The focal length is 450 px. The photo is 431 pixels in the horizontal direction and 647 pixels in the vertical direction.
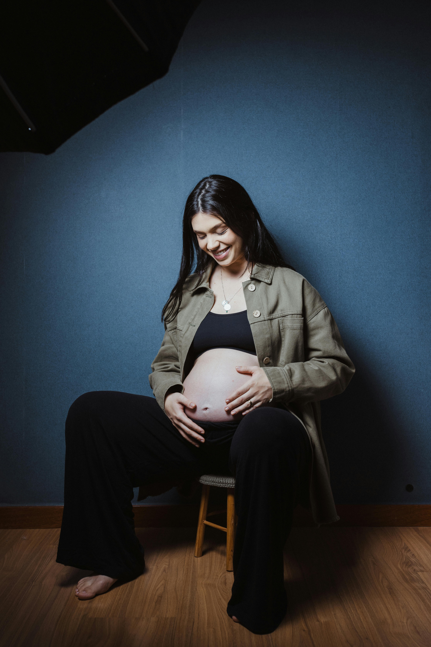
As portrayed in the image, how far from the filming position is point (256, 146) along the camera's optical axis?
2.05m

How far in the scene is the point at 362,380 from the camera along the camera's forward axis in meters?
2.08

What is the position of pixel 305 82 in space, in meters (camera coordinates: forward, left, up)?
(2.04, -0.41, 1.09)

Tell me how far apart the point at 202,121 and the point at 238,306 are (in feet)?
3.07

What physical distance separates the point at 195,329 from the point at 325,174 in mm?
971

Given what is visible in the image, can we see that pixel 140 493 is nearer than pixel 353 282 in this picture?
Yes

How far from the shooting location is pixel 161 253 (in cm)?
208

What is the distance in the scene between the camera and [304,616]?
1.39m

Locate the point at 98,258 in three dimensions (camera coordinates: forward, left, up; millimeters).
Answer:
(2078, 543, 301)

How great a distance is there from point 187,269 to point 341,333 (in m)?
0.78

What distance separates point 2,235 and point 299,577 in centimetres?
190

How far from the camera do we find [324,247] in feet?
6.78

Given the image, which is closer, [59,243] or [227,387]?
[227,387]

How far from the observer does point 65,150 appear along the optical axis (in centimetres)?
206

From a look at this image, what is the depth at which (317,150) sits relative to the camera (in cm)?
205

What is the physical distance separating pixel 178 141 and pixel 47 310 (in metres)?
0.98

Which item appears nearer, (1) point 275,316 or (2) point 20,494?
(1) point 275,316

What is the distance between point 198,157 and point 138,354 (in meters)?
0.95

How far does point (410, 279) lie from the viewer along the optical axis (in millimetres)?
2068

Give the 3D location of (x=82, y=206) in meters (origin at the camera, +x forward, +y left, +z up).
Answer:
(2.07, 0.62, 0.54)

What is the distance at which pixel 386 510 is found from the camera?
207 centimetres
